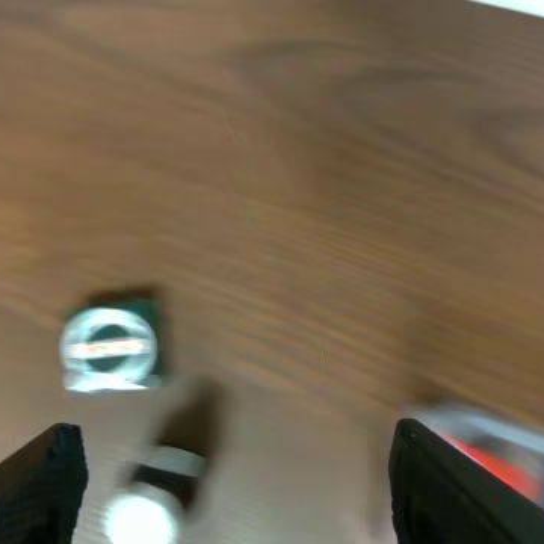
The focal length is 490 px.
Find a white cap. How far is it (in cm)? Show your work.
Pixel: (142, 514)
Edge pixels: (106, 513), (182, 513)
Size in the image = 182 - 106 = 76 px
Real size ≈ 4.2 cm
Depth = focal length × real size / size in the image = 490 × 4.2 / 76 = 27.1 cm
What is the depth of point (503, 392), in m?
0.351
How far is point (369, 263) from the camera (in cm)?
37.0
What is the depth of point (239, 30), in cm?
40.1
